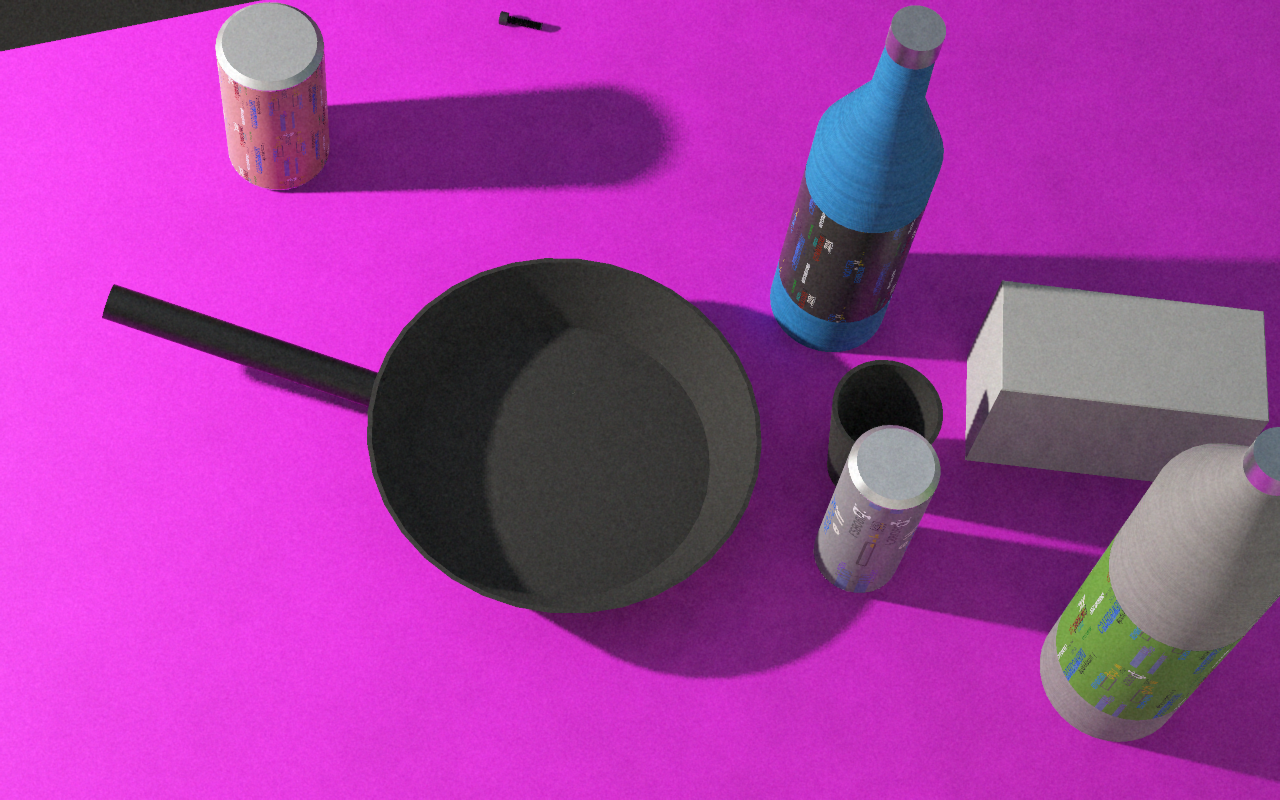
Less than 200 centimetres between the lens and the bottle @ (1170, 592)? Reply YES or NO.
YES
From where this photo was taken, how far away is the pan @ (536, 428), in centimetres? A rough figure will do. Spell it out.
one hundred forty-four centimetres
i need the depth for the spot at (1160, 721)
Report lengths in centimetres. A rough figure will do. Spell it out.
one hundred thirty-six centimetres
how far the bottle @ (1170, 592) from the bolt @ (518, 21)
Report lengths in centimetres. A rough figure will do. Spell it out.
sixty-three centimetres
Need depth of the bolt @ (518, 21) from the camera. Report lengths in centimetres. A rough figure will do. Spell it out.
one hundred fifty-seven centimetres
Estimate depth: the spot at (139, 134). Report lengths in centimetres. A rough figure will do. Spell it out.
one hundred fifty-one centimetres
